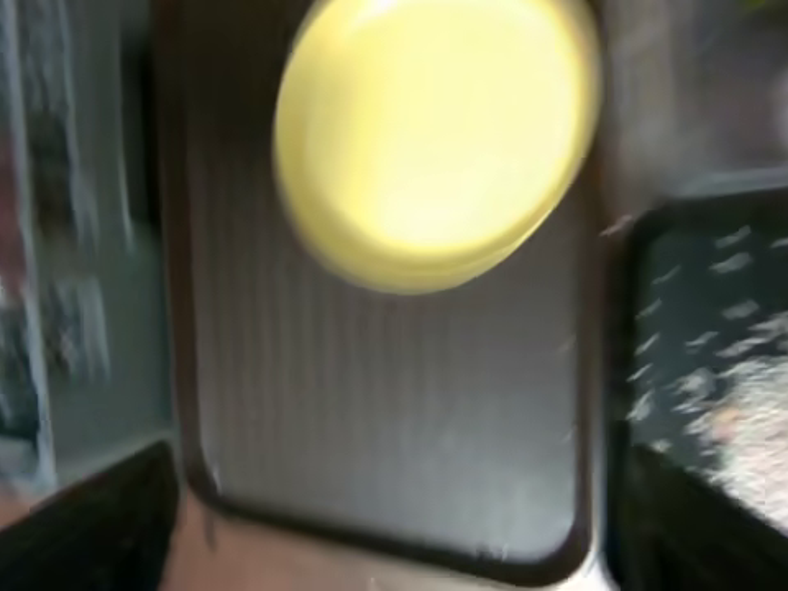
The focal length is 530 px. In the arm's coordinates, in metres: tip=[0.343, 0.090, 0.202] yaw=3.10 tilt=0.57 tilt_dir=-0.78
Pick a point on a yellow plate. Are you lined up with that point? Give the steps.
Yellow plate: at (439, 97)
Where the gripper would land: (561, 338)
Offset right in the image ≈ -0.071 m
Offset up in the image ≈ 0.134 m
Image right, in the arm's axes = (cos(yaw), sin(yaw)) = (cos(3.10), sin(3.10)) = (-0.999, 0.042)
Image up, in the arm's axes = (-sin(yaw), cos(yaw)) = (-0.042, -0.999)
Move = offset right × image right + offset up × image up = -0.071 × (-0.999, 0.042) + 0.134 × (-0.042, -0.999) = (0.065, -0.137) m
Target = tip + move = (0.343, 0.090) + (0.065, -0.137) = (0.408, -0.047) m
Distance to move = √(0.065² + (-0.137)²) = 0.152 m
Lined up (within 0.02 m)? 0.152 ≥ 0.02, so no
